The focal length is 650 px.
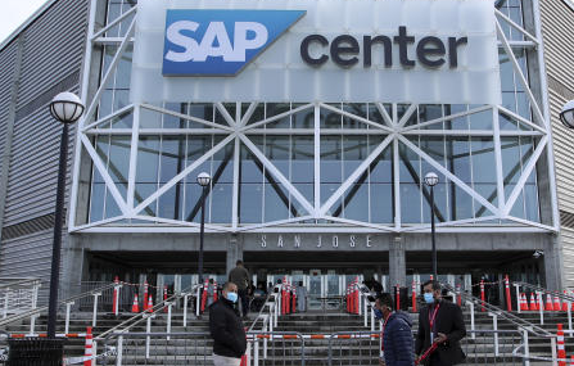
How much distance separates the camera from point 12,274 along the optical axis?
102ft

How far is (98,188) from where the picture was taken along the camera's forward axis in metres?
27.1

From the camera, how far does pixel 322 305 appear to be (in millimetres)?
29019

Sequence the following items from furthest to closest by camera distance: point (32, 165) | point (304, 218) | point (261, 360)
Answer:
1. point (32, 165)
2. point (304, 218)
3. point (261, 360)

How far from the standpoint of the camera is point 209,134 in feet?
90.1

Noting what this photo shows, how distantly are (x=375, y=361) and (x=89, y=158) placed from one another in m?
17.3

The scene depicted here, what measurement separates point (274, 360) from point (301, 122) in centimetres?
1445

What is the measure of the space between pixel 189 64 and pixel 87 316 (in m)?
10.4

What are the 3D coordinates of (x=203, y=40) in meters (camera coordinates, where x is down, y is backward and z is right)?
(-5.73, -26.03, -3.28)

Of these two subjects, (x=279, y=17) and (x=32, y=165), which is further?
(x=32, y=165)

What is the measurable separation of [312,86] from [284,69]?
1.33 metres

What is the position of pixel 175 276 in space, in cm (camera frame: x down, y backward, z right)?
(448, -3174, -530)

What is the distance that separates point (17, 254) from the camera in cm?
3097

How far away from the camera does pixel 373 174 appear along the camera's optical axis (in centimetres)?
2630

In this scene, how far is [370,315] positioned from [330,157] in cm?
945

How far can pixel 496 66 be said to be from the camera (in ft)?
83.8

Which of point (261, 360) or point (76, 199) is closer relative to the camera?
point (261, 360)

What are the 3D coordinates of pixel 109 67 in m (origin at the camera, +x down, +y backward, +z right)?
(-4.95, -28.03, -7.47)

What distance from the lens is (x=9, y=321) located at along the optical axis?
19620mm

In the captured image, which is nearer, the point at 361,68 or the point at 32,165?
the point at 361,68

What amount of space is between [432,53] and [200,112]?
394 inches

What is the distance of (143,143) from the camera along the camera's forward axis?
27294 millimetres

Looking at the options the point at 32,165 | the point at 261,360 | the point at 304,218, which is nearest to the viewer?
the point at 261,360
